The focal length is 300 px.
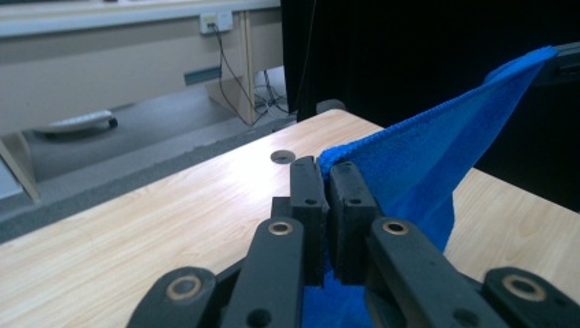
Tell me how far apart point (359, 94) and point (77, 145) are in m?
1.599

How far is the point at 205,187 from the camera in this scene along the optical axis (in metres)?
0.505

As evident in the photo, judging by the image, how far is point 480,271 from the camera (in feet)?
1.241

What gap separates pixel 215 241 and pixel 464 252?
0.342 meters

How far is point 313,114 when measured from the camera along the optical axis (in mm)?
1797

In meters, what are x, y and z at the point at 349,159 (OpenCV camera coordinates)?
(0.023, -0.002, 0.116)

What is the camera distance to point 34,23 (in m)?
1.055

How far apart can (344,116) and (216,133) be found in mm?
1203

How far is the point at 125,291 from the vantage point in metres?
0.350

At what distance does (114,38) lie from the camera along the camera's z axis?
123.6 centimetres

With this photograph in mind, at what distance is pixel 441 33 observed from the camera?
1.131 meters

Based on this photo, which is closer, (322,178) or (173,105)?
(322,178)

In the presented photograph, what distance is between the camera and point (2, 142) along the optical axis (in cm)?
114.6

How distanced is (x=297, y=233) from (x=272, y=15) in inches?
71.33

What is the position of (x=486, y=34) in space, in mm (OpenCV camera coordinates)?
(672, -444, 1010)

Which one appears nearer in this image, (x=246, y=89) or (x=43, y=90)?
(x=43, y=90)

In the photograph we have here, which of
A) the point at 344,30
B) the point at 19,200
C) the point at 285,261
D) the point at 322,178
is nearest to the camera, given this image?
the point at 285,261

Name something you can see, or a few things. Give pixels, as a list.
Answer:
- blue cloth (423, 164)
